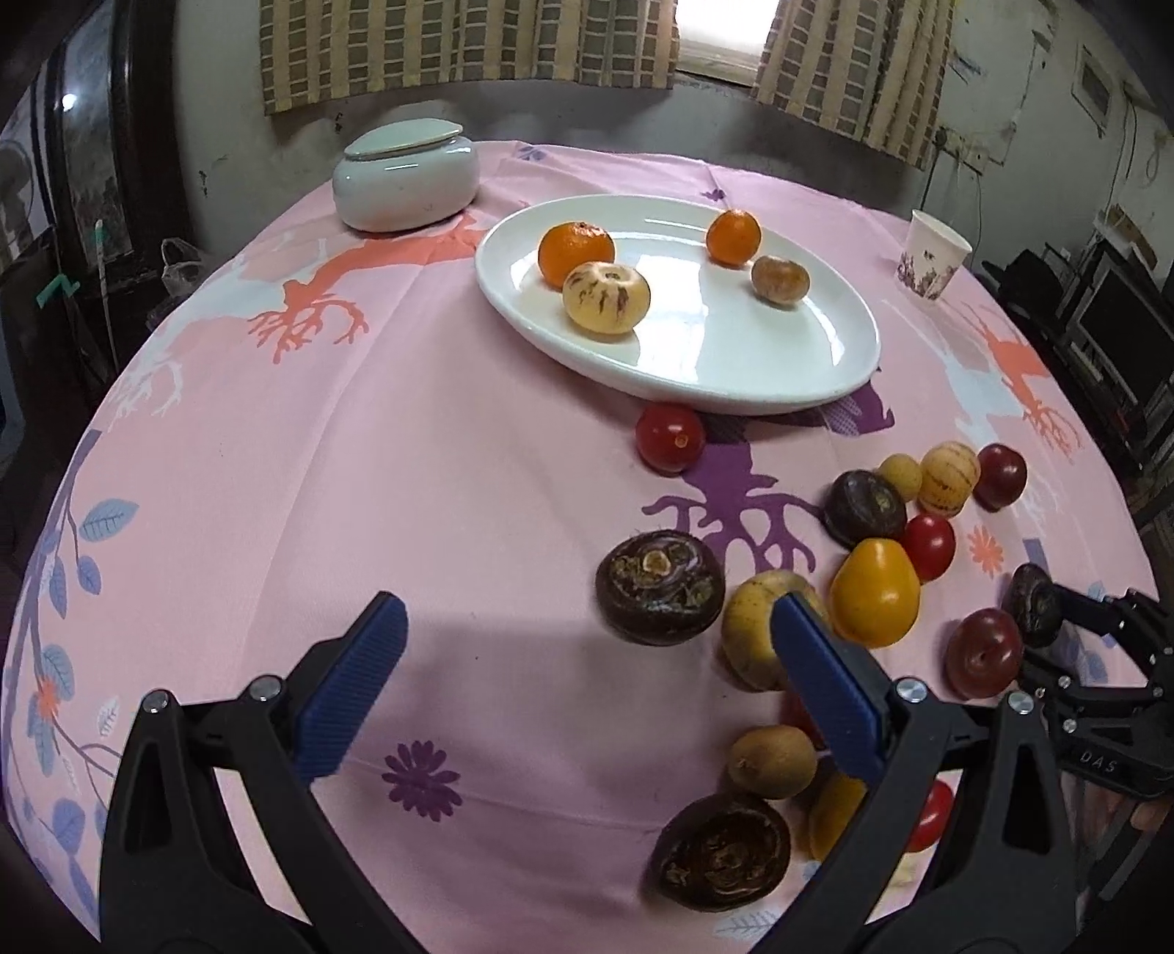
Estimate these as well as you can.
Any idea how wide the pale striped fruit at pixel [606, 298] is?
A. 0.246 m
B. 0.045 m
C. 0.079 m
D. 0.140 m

B

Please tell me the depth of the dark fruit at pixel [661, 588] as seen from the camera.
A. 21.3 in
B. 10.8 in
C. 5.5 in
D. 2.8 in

C

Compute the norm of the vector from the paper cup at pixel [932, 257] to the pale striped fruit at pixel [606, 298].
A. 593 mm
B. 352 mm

B

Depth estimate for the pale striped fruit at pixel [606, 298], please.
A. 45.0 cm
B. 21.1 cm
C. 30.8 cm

B

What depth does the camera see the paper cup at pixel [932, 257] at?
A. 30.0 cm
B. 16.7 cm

A

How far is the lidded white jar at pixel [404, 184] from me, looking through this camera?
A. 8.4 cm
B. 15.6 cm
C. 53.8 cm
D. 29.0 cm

D

